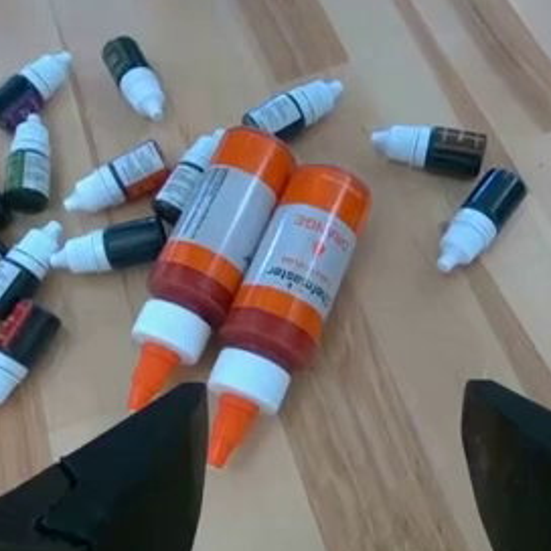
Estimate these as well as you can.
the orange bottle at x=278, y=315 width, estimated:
3.4 centimeters
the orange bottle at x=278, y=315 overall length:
12.1 centimeters
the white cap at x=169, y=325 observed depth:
23.8 centimeters
